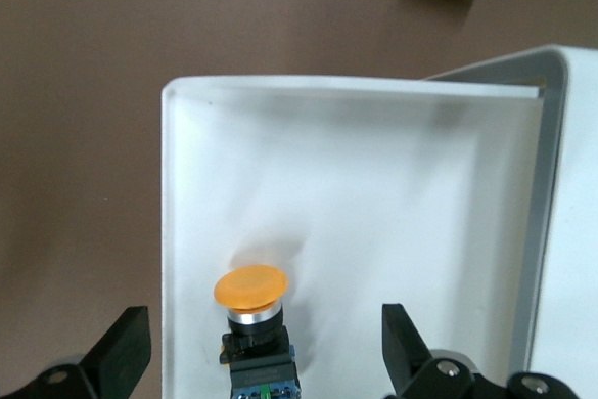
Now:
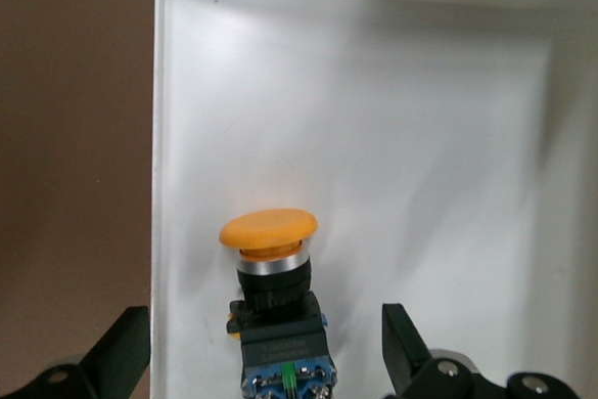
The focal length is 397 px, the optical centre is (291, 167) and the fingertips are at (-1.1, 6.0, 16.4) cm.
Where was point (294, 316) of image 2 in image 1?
[269, 351]
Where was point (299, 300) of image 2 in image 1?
[273, 340]
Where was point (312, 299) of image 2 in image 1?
[284, 334]
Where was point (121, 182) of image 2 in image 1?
[126, 199]
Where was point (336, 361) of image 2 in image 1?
[302, 379]
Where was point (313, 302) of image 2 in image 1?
[284, 337]
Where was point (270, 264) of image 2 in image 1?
[252, 316]
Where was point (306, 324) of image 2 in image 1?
[278, 358]
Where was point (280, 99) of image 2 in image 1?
[261, 181]
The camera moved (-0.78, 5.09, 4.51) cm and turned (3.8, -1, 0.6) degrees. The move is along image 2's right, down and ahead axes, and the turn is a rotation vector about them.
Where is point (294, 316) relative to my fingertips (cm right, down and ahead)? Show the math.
Match in image 1: (269, 351)
Lens distortion: small
With the camera's turn undone = (269, 351) rotated by (-3.8, 1, -0.6) degrees = (277, 384)
Disparity in y = 384 − 316 = 68 px
Pixels from centre = 384 − 167 = 217 px
Depth = (focal length × move down − pixels from centre × move ahead) ÷ disparity = (397 × 5.09 − 217 × 4.51) ÷ 68 = (2020.73 − 978.67) ÷ 68 = 1042.06 ÷ 68 = 15.3 cm
Right of the camera = (x − centre x) × depth ÷ focal length = (294 − 291) × 15.3 ÷ 397 = 0.1 cm
Down from the camera = (y − centre y) × depth ÷ focal length = (316 − 167) × 15.3 ÷ 397 = 5.7 cm
Offset = (right, down, depth) − fingertips = (0.1, 5.7, 15.3) − (-1.1, 6.0, 16.4) = (1.2, -0.3, -1.1) cm
Between the fingers? yes
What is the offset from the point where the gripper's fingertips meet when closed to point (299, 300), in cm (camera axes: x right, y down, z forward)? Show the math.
Match in image 1: (273, 340)
Lens distortion: small
With the camera's turn undone = (273, 340) rotated by (-3.8, 1, -0.6) degrees = (281, 372)
Disparity in y = 372 − 300 = 72 px
Pixels from centre = 372 − 167 = 205 px
Depth = (focal length × move down − pixels from centre × move ahead) ÷ disparity = (397 × 5.09 − 205 × 4.51) ÷ 72 = (2020.73 − 924.55) ÷ 72 = 1096.18 ÷ 72 = 15.2 cm
Right of the camera = (x − centre x) × depth ÷ focal length = (299 − 291) × 15.2 ÷ 397 = 0.3 cm
Down from the camera = (y − centre y) × depth ÷ focal length = (300 − 167) × 15.2 ÷ 397 = 5.1 cm
Offset = (right, down, depth) − fingertips = (0.3, 5.1, 15.2) − (-1.1, 6.0, 16.4) = (1.4, -0.9, -1.2) cm
Between the fingers? yes
